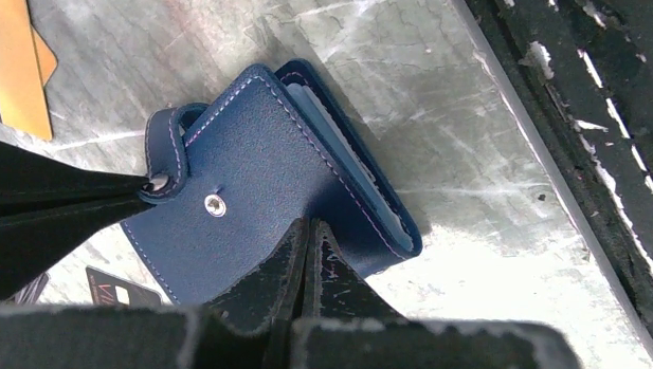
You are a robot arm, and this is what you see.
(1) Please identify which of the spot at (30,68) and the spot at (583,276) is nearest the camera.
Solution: spot at (583,276)
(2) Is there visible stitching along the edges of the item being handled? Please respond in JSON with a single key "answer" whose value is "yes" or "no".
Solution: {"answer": "yes"}
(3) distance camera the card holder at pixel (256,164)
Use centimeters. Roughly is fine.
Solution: 14
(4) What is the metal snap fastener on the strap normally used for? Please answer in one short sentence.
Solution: It is normally used to keep the item securely shut.
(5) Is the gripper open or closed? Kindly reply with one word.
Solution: Open
